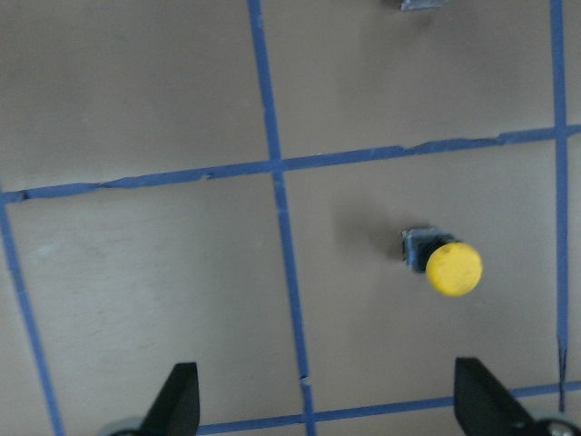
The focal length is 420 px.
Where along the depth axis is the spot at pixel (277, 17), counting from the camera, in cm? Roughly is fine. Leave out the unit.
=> 33
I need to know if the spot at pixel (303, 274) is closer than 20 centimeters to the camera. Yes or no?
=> No.
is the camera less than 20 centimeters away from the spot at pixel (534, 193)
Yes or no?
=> No.
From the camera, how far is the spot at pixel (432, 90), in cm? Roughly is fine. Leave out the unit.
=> 34
